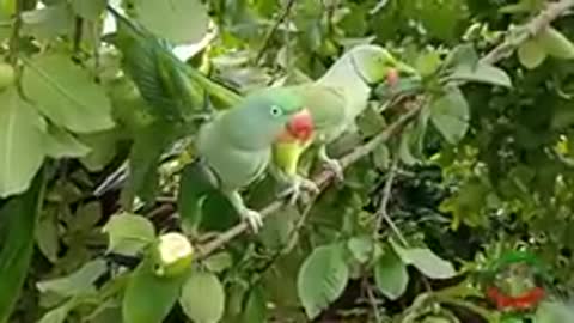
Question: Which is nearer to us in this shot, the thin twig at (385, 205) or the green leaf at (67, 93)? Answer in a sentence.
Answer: Of the thin twig at (385, 205) and the green leaf at (67, 93), the camera is closer to the green leaf.

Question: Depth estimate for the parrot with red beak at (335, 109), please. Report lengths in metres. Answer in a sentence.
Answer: As far as I can tell, the parrot with red beak at (335, 109) is 1.43 meters from the camera.

